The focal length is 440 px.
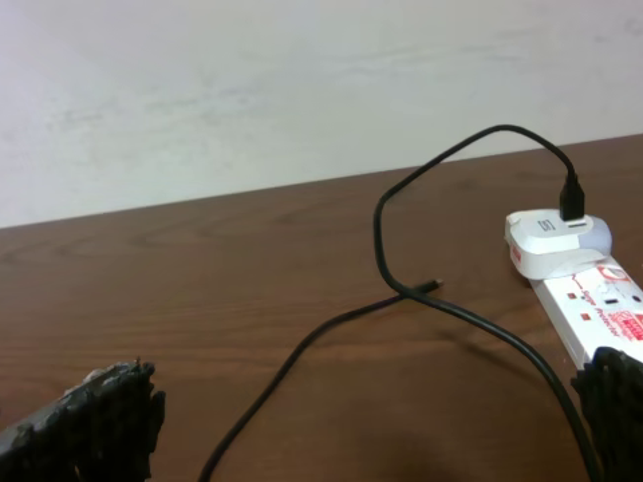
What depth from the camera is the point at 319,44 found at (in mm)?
533

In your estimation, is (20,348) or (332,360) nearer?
(332,360)

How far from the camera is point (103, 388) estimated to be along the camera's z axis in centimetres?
8.4

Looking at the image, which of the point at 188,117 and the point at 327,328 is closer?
the point at 327,328

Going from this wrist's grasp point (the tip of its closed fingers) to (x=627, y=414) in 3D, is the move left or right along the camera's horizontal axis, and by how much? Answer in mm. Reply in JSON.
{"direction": "right", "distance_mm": 49}

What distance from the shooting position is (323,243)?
0.48m

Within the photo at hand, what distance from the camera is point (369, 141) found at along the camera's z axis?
589mm

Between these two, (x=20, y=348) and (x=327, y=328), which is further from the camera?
(x=20, y=348)

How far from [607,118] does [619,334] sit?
40.7 centimetres

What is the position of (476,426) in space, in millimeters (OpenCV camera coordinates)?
(94, 113, 256)

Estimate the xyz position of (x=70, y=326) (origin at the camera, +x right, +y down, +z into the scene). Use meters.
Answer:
(-0.245, 0.084, 0.446)

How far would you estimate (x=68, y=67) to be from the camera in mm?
579

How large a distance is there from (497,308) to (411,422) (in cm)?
12.2

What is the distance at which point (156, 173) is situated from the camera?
2.112 ft

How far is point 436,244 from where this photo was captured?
0.43 m

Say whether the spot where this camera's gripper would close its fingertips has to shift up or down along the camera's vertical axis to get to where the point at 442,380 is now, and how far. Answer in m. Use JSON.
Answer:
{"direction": "down", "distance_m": 0.061}

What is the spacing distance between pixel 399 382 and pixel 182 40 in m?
0.48

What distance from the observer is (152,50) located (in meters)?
0.56

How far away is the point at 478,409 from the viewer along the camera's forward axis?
0.27 metres

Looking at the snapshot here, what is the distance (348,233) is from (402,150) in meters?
0.18

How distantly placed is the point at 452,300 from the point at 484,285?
3.2 centimetres

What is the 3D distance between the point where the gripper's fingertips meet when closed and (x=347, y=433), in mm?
200

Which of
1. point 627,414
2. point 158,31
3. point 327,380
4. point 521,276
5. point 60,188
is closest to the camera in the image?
point 627,414

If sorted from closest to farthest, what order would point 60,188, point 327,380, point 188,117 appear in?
point 327,380, point 188,117, point 60,188

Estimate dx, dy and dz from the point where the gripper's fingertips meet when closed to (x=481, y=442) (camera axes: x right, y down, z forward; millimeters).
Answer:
(87, 84, 153)

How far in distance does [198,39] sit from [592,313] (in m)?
0.52

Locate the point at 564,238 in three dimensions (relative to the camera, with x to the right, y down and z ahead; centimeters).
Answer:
(17.7, -0.1, 30.1)
